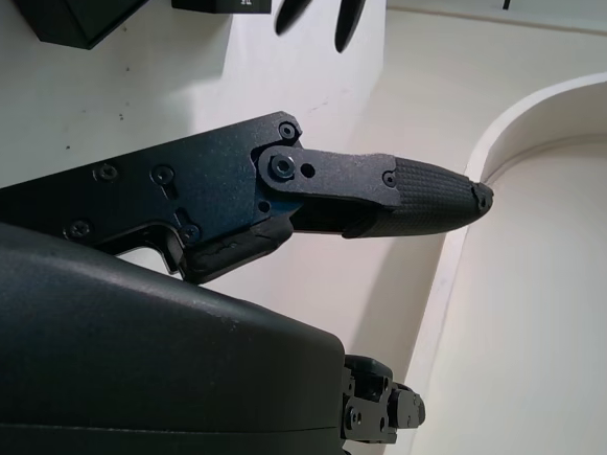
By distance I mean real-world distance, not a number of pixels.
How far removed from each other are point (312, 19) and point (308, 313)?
21.54 inches

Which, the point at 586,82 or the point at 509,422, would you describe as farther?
the point at 586,82

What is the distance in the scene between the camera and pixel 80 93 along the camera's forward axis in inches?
10.41

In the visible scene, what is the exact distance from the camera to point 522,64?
3.472 feet

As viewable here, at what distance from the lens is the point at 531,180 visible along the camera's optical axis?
951 mm

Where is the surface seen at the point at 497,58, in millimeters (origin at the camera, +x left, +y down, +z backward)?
(-516, -449, -1078)

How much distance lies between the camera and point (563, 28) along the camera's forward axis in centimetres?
108.9

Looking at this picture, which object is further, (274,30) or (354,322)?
(354,322)

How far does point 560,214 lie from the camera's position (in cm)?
87.7

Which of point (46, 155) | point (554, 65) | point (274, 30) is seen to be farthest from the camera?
point (554, 65)

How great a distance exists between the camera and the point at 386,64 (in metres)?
1.12

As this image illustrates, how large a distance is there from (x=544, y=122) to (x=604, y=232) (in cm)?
28.6

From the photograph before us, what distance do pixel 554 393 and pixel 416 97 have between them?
2.414 feet

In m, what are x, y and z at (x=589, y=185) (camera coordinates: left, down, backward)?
(-0.639, -0.093, -0.896)

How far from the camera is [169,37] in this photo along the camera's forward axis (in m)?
0.32

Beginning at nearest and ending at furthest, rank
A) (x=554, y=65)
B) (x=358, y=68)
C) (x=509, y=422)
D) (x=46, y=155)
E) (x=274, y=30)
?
(x=46, y=155)
(x=274, y=30)
(x=509, y=422)
(x=358, y=68)
(x=554, y=65)

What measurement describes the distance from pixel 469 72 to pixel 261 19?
80.9cm

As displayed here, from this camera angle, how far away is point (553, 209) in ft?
2.92

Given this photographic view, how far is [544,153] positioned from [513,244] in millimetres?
277

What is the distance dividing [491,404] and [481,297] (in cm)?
20.5

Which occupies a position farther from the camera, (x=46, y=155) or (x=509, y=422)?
(x=509, y=422)

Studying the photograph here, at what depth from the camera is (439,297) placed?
69.6 centimetres

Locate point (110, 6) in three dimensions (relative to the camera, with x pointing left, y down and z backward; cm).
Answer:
(10.3, -11.7, -22.1)
